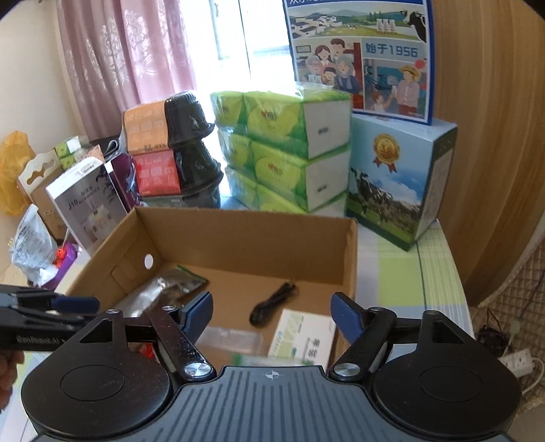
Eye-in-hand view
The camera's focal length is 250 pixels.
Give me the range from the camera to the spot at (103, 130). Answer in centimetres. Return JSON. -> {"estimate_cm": 143.6}
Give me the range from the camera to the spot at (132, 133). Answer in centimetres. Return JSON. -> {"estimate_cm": 39.9}
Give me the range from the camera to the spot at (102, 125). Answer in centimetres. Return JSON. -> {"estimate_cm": 141.1}
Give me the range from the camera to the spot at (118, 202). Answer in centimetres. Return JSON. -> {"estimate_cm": 49.1}
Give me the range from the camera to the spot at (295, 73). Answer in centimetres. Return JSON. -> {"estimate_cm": 35.8}
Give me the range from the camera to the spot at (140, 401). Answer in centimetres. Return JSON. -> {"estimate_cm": 4.1}
